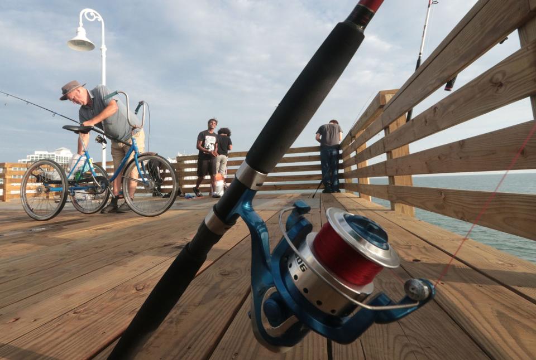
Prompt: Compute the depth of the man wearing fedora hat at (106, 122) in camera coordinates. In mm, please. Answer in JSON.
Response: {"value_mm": 3576}

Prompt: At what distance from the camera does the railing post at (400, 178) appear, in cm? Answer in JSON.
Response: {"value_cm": 312.9}

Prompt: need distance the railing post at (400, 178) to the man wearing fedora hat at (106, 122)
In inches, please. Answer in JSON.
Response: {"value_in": 120.8}

